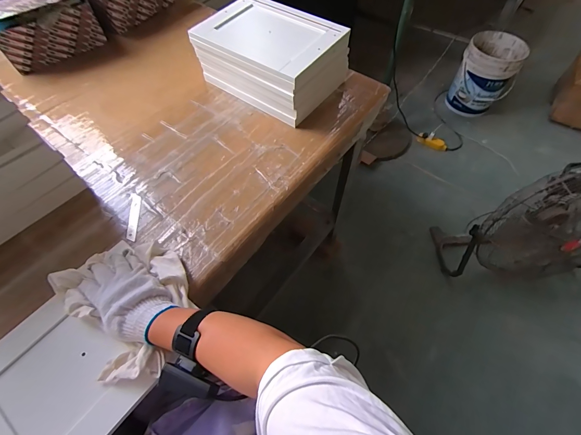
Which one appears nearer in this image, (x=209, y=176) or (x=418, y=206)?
(x=209, y=176)

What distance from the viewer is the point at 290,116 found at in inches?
25.48

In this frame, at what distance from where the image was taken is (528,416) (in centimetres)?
109.4

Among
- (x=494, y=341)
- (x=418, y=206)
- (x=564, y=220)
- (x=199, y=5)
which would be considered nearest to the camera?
(x=199, y=5)

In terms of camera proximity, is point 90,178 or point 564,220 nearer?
point 90,178

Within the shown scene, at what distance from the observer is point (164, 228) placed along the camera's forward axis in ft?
1.784

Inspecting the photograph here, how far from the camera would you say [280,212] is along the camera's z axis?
603 millimetres

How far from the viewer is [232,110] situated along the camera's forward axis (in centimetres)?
72.7

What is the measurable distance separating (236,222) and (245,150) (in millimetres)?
184

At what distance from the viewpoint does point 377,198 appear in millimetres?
1675

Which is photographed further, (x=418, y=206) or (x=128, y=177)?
(x=418, y=206)

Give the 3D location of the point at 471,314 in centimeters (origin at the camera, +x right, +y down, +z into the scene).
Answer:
(77.7, 41.5, 127.7)

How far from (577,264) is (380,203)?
0.874 m

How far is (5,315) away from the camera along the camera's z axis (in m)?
0.463

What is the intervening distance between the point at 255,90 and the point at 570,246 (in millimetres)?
1236

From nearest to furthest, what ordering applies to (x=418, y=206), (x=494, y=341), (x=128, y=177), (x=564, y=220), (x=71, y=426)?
1. (x=71, y=426)
2. (x=128, y=177)
3. (x=564, y=220)
4. (x=494, y=341)
5. (x=418, y=206)

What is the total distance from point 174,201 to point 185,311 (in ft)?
0.787

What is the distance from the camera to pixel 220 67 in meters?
0.705

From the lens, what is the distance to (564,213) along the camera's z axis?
3.624 ft

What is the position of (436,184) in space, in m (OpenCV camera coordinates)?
(0.754, -0.169, 1.543)

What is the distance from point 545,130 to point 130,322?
2613 millimetres

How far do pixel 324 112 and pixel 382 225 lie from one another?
1.009 metres

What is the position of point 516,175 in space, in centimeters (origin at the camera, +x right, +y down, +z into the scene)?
(135.2, -25.1, 177.9)
